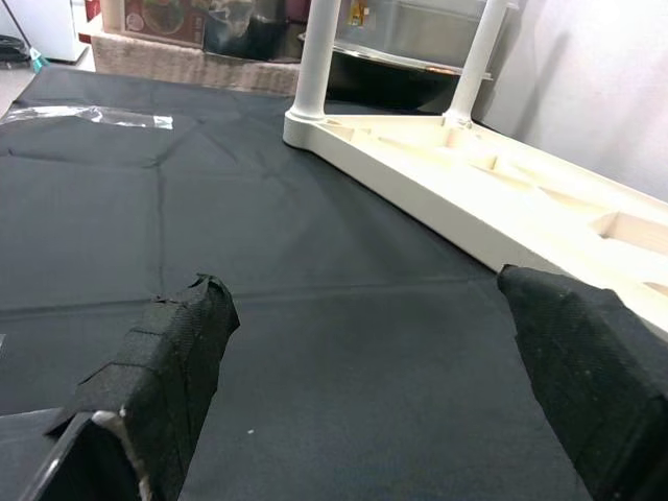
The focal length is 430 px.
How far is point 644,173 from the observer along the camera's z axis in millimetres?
658

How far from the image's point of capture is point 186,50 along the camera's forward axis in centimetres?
102.4

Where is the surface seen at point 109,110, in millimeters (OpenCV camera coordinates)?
(-284, -182, 528)

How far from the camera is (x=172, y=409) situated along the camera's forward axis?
0.07 m

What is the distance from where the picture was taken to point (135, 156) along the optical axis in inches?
17.06

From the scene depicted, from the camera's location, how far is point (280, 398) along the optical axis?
8.62 inches

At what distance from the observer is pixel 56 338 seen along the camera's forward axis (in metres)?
0.22

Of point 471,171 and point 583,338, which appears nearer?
point 583,338

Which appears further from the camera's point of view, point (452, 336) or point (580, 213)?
point (580, 213)

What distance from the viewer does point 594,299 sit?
77 mm

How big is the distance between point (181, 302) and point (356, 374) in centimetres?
18.0

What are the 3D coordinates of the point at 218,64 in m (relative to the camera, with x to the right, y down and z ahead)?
(-0.292, -0.479, 1.057)

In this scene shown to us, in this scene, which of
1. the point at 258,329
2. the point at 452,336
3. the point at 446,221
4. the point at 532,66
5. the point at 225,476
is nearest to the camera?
the point at 225,476

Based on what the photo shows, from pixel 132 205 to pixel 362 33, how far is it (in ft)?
2.33

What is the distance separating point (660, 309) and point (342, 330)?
9.86 inches

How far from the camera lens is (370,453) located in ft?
0.67

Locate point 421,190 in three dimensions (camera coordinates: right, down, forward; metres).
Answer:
(0.092, -0.067, 0.444)

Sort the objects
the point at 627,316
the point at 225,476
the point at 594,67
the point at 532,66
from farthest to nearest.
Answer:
the point at 532,66, the point at 594,67, the point at 225,476, the point at 627,316

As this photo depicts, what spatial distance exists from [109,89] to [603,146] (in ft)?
2.62

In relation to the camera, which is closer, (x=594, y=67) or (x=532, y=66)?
(x=594, y=67)

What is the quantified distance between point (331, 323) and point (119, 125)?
38.3cm

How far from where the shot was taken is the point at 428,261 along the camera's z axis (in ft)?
1.24

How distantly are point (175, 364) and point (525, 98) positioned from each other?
0.94 metres
